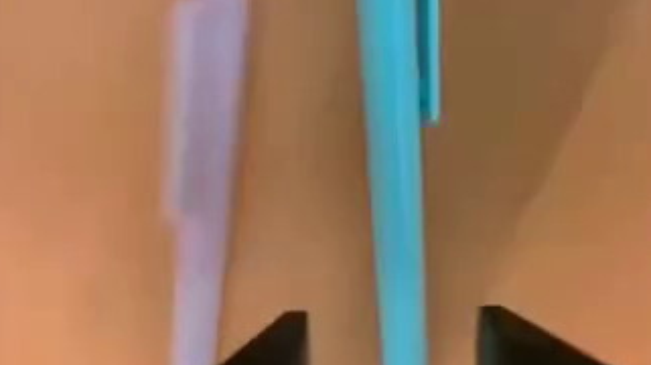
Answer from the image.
Operator: How far does the TCP still need to travel forward to reach the level of the light blue pen located at <396, 199>? (in centimetres) Tell me briefly.
Robot: About 1.8 cm along the axis.
Operator: left or right to line up w/ the pale lilac pen located at <205, 157>? Tell me briefly.
Robot: Hmm, left.
Operator: I need to line up with the light blue pen located at <396, 199>. How far sideways? (in centimetres) Tell me briefly.
Robot: Close to 0.2 cm to the right.
